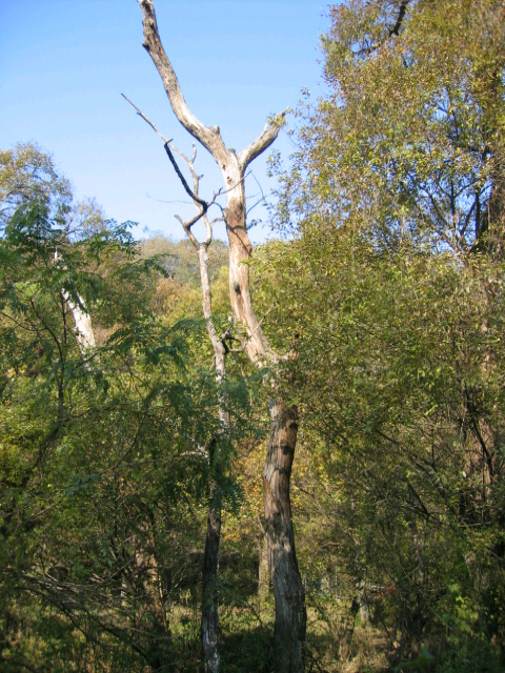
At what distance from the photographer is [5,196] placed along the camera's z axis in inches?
831

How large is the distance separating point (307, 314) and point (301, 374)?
3.76 ft

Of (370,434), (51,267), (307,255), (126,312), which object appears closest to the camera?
(51,267)

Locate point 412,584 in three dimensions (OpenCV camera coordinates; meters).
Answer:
(2.17, 3.36, 8.58)

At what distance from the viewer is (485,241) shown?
8.72 metres

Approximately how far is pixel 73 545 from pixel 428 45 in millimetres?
8686

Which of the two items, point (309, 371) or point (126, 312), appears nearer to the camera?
point (126, 312)

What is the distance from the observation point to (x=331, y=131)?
34.0 feet

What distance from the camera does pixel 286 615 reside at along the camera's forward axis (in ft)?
25.8

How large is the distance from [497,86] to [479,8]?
148cm

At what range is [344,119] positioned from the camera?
10.1m

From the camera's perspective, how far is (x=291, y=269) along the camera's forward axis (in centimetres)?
955

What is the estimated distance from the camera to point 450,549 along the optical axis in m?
7.93

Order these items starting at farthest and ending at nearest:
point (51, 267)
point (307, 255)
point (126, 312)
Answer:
point (307, 255) > point (126, 312) > point (51, 267)

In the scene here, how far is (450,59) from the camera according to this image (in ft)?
30.4

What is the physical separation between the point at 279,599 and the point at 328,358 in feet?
10.2

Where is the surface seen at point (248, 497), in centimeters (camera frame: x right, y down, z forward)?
(-7, 320, 1255)

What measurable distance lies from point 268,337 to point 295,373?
5.96ft

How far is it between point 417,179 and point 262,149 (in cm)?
308

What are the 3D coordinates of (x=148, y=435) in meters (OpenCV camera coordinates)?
(-1.00, 0.96, 6.14)

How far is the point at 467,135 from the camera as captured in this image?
353 inches

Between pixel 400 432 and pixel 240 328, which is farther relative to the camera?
pixel 240 328

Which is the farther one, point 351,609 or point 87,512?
point 351,609
